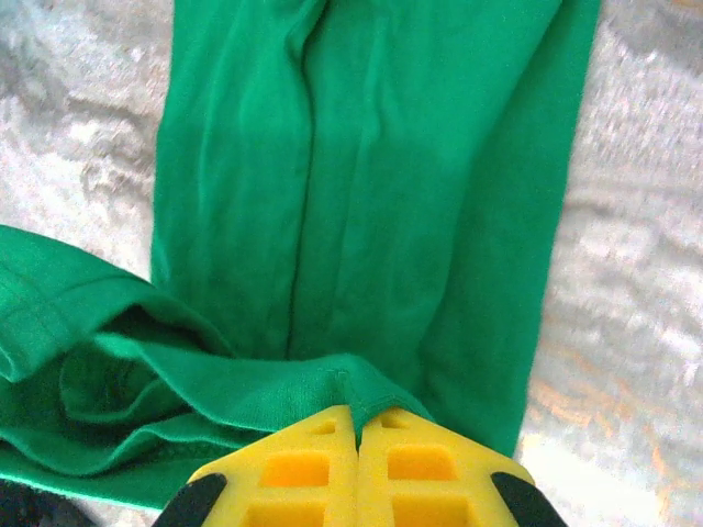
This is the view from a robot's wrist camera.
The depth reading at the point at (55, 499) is 38.2 cm.
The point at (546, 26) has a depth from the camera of 16.1 cm.
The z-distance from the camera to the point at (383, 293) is 19.7 cm.
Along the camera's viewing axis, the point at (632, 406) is 15.9 cm out.
